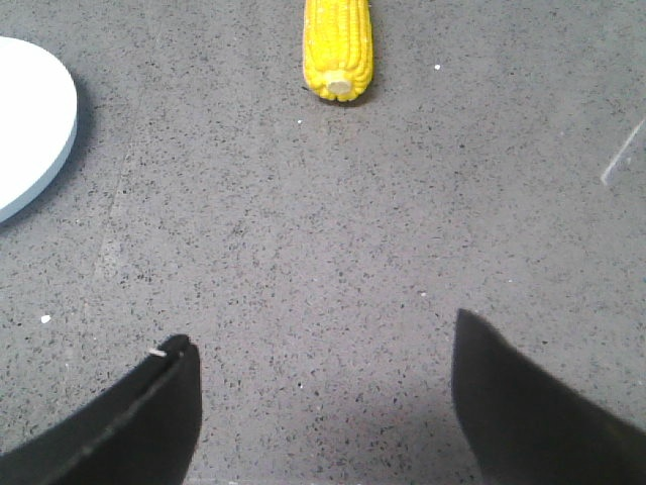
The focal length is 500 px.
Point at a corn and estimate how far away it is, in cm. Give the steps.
Position in the image: (337, 30)
Edges: (303, 50), (371, 50)
Apparent span = 371 - 303 = 68 px
Physical span ≈ 4.9 cm
Distance from the camera = focal length * physical span / apparent span = 500 * 4.9 / 68 = 36.0 cm
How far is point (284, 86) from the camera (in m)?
0.384
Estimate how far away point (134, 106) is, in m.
0.372
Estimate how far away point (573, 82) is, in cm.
38.6
